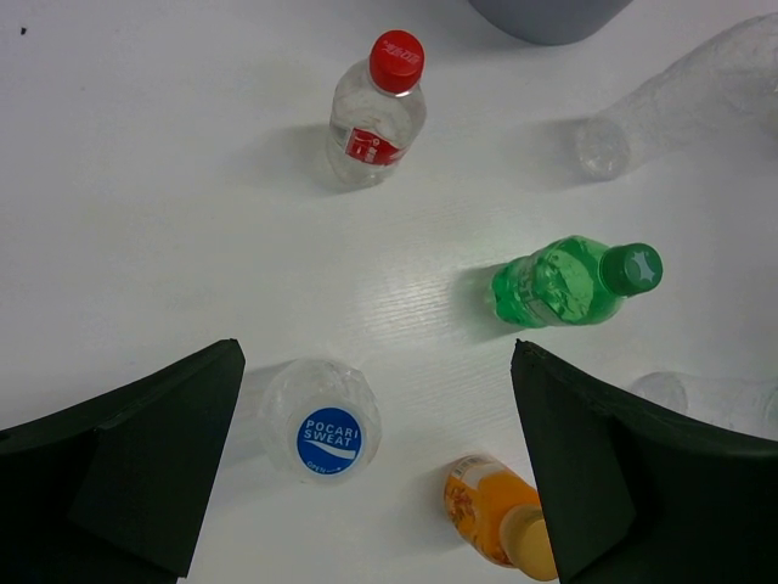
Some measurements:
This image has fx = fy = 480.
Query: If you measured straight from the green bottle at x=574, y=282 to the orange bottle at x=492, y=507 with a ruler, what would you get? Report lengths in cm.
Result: about 16.2 cm
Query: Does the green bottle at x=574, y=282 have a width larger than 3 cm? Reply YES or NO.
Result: YES
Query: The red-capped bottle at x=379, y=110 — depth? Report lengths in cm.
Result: about 29.2 cm
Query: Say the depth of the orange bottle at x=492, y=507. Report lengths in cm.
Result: about 32.4 cm
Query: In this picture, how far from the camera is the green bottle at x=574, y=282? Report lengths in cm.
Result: about 31.2 cm
